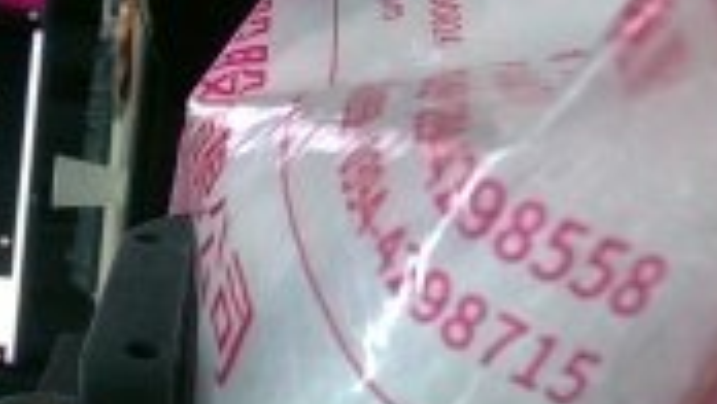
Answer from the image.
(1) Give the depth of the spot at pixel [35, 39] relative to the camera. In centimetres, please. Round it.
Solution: 156 cm
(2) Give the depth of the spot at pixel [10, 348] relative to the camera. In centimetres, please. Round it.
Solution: 155 cm
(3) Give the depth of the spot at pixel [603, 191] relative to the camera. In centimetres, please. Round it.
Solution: 6 cm
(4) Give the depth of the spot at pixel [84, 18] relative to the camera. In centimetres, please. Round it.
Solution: 161 cm
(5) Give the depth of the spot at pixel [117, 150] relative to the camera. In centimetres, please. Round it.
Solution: 124 cm
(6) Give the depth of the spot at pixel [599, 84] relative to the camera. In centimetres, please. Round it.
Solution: 7 cm
